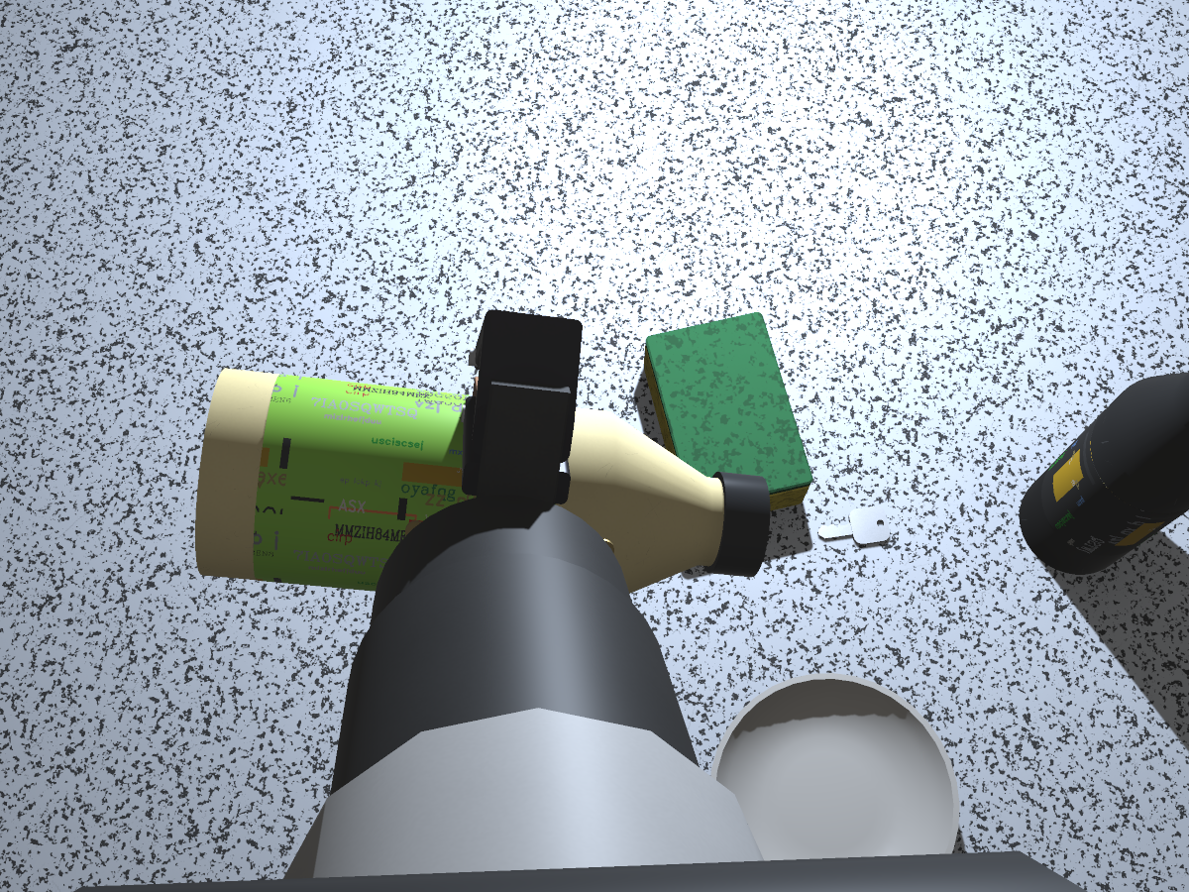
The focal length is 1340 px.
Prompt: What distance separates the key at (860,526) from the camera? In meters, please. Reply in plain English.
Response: Looks like 0.738 metres.

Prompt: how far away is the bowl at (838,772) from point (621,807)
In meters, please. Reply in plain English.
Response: It's about 0.549 metres.

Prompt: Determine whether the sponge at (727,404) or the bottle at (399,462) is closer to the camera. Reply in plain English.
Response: The bottle is in front.

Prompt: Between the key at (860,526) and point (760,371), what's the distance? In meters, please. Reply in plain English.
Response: I get 0.102 metres.

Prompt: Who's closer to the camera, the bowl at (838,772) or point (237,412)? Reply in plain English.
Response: Point (237,412).

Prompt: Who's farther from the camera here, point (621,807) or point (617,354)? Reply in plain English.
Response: The farther one is point (617,354).

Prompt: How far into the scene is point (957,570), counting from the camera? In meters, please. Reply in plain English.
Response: That's 0.733 metres.

